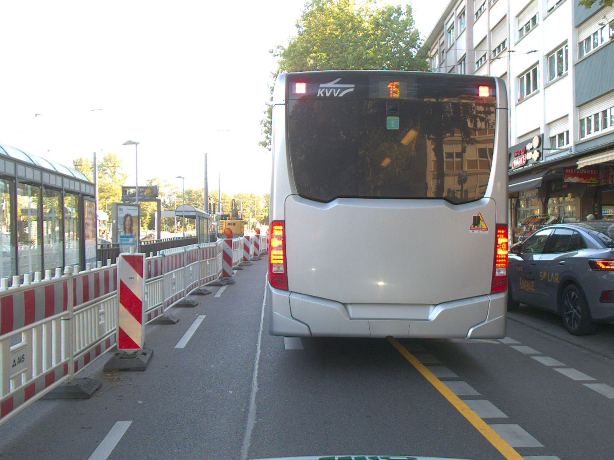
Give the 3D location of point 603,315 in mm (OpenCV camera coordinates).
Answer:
(4081, 1122, 8363)

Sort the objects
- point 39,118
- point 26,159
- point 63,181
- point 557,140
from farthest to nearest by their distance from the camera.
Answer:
1. point 557,140
2. point 39,118
3. point 63,181
4. point 26,159

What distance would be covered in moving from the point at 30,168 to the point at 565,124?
20.1 meters

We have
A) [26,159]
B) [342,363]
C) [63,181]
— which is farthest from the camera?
[63,181]

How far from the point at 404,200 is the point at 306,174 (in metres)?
1.02

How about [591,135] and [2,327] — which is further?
[591,135]

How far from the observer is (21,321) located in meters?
4.65

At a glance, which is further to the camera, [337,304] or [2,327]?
[337,304]

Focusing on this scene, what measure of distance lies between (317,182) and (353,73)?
1.13 meters

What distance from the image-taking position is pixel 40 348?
5009 millimetres

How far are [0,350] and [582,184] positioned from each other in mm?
21916

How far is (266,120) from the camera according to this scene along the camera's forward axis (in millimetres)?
42805

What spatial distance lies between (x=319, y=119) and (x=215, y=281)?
1082 cm

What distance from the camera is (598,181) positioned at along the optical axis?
20.1 meters

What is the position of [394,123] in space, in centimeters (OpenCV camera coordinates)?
(88, -103, 622)

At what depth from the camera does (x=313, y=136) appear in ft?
20.7

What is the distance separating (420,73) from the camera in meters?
6.33

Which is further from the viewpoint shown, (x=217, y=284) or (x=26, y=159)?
(x=217, y=284)

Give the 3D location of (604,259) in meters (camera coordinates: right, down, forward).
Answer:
(4.05, 0.38, 8.27)

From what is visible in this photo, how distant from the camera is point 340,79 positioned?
20.6 ft

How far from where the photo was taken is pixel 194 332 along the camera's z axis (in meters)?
8.86

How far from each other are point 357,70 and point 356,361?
2.87m

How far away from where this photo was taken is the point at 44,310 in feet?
16.8
